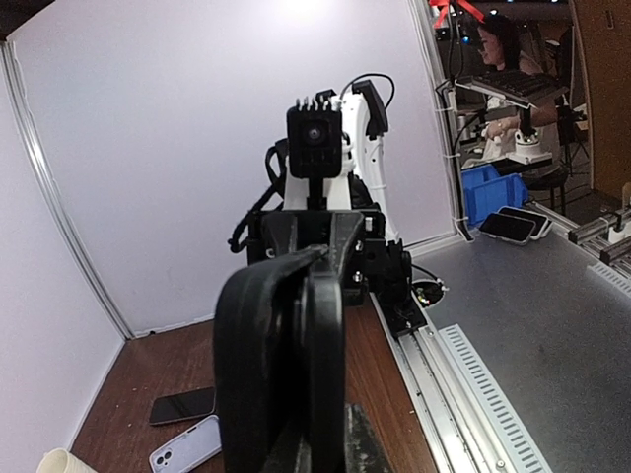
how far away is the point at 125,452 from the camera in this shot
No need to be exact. Looks like 46cm.
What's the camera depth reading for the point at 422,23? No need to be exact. Estimated at 61cm.
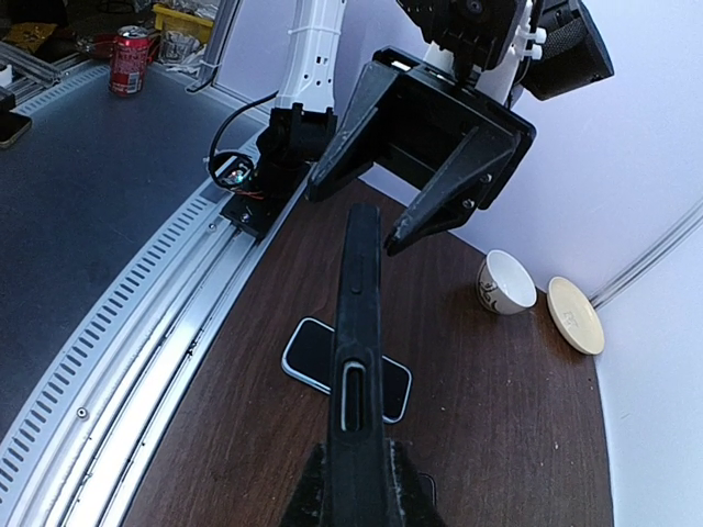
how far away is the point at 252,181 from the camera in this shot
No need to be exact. Looks like 51cm.
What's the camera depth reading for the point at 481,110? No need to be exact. Estimated at 17cm.
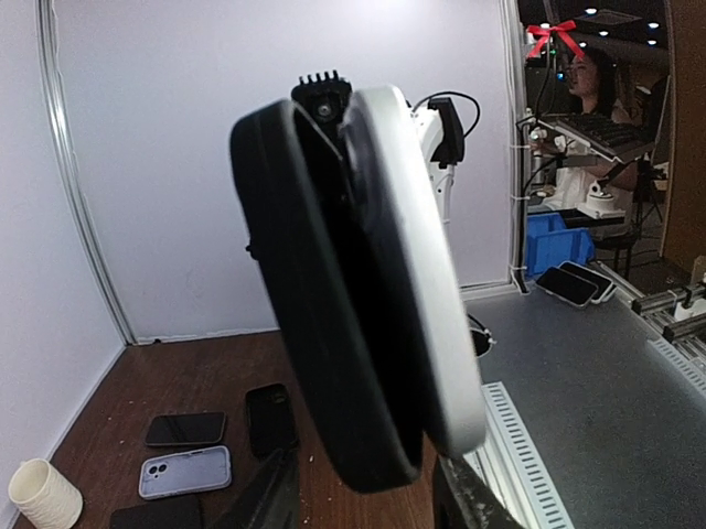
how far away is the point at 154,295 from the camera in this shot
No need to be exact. Looks like 83cm.
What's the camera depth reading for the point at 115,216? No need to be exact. Estimated at 74cm.
